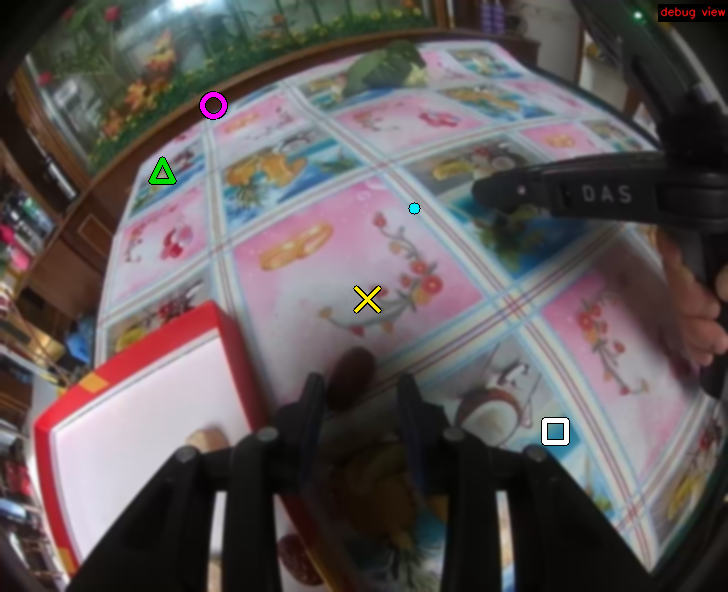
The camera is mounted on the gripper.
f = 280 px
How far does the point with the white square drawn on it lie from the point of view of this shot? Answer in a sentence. Relative to the camera, the point with the white square drawn on it sits at a depth of 10.2cm.
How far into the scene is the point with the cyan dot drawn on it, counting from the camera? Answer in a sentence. The camera is separated from the point with the cyan dot drawn on it by 18.0cm.
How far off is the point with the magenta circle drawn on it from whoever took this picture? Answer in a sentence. Measured from the camera, the point with the magenta circle drawn on it is 75.8cm away.
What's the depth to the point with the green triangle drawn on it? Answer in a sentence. The point with the green triangle drawn on it has a depth from the camera of 31.3cm.
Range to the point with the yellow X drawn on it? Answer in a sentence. The camera's distance to the point with the yellow X drawn on it comes out to 15.4cm.
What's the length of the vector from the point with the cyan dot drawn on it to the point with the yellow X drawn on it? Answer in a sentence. The straight-line distance between the point with the cyan dot drawn on it and the point with the yellow X drawn on it is 7.6cm.
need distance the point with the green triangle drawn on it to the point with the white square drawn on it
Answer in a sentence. Measured point to point, the point with the green triangle drawn on it and the point with the white square drawn on it are 52.6cm apart.
